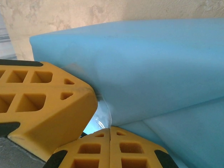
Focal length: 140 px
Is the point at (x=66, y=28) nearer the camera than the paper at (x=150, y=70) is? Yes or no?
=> No.
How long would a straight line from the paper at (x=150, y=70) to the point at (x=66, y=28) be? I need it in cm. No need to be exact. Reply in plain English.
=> ~29 centimetres
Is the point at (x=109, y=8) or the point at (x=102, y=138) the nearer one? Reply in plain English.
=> The point at (x=102, y=138) sits closer.
